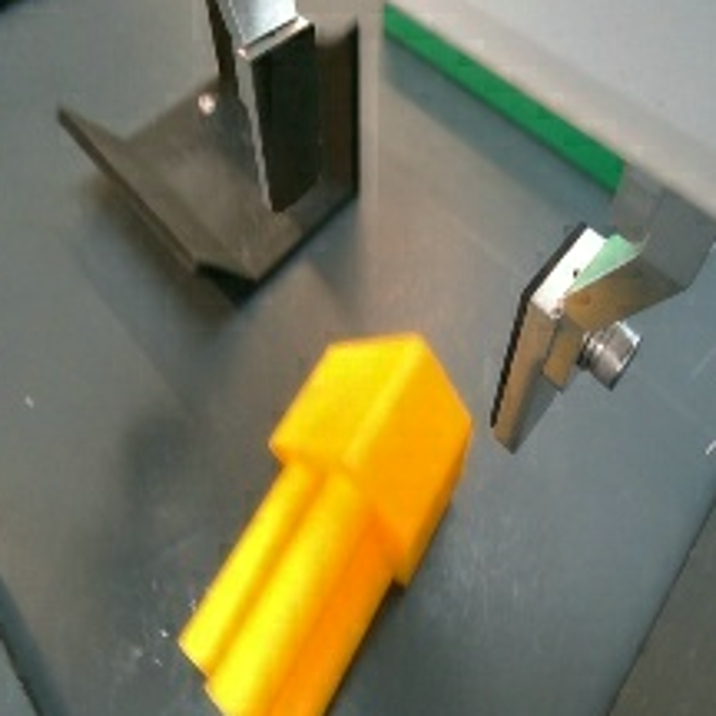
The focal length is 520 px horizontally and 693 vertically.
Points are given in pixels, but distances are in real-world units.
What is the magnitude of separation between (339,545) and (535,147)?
0.240m

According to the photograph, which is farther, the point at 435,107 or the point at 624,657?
the point at 435,107

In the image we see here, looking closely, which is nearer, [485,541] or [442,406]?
[442,406]

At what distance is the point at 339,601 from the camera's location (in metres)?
0.169

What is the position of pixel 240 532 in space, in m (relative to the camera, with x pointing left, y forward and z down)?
(0.048, 0.210, 0.053)

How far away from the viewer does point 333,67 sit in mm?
254

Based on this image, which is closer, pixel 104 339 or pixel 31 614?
pixel 31 614

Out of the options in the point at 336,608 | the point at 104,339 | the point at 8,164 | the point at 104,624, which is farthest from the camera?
the point at 8,164

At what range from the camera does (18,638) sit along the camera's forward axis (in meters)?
0.193

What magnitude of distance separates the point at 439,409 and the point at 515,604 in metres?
0.074

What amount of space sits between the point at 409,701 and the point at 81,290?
217 millimetres

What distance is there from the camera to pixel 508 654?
18.8 centimetres

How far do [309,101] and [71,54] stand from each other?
286 mm

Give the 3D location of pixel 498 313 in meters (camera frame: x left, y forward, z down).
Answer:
(-0.071, 0.259, -0.017)

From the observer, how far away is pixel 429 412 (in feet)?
0.544

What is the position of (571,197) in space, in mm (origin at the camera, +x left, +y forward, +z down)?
(-123, 296, -69)

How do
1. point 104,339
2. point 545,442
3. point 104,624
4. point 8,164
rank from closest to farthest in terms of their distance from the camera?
point 104,624
point 545,442
point 104,339
point 8,164

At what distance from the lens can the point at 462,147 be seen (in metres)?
0.316

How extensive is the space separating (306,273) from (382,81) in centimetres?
13.5

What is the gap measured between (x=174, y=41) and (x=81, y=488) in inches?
10.01

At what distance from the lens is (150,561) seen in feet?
0.673

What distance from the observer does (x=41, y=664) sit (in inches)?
7.42

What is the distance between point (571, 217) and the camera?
0.289 meters
